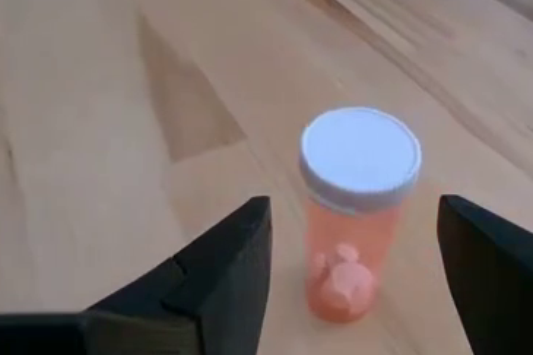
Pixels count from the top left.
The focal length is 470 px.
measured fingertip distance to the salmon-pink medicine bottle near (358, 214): 11 millimetres
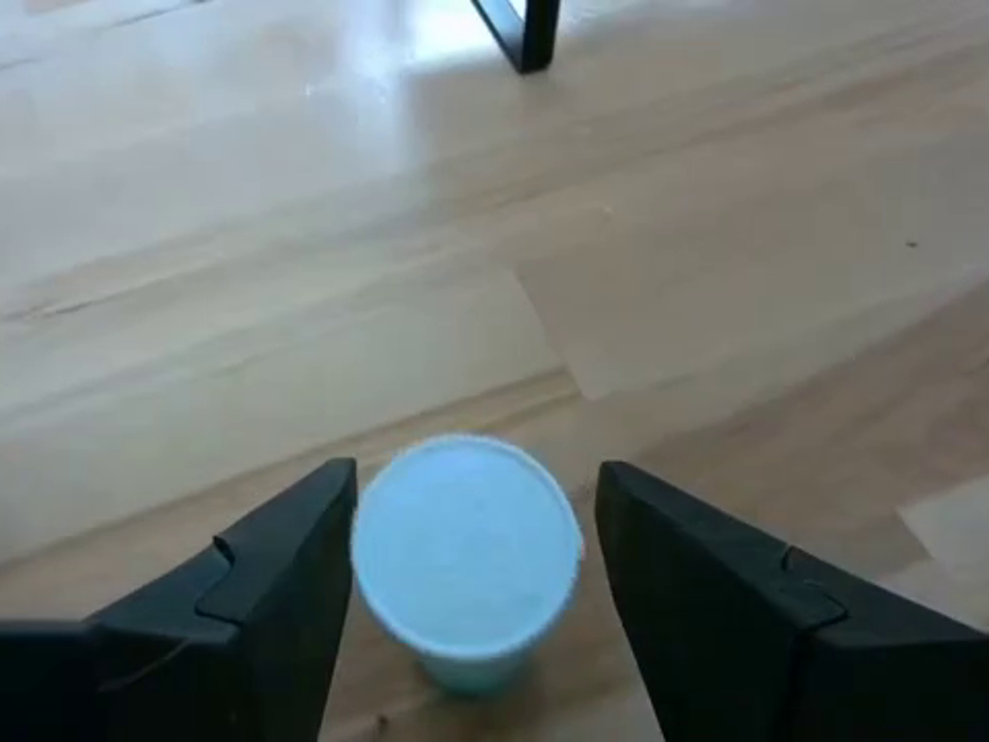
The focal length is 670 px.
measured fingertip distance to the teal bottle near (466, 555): 37 millimetres
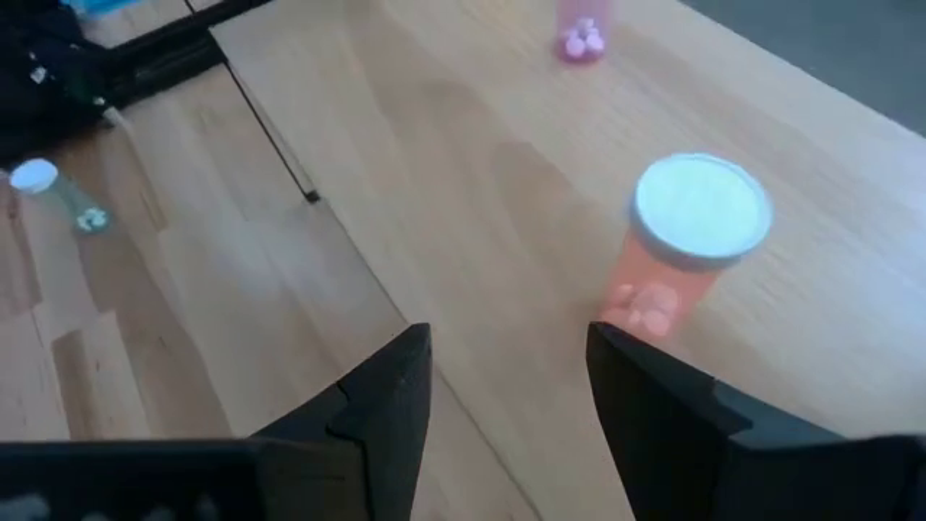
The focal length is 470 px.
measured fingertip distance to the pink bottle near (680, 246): 41 millimetres
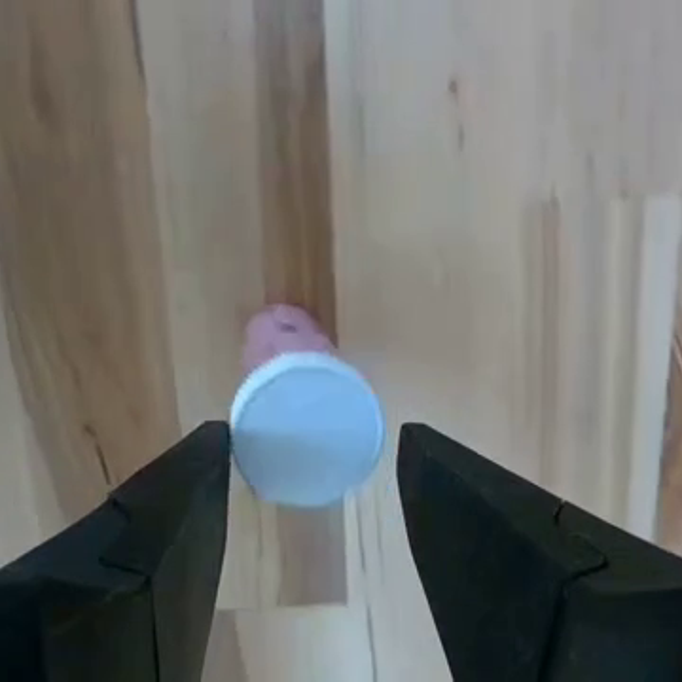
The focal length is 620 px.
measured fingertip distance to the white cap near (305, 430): 9 millimetres
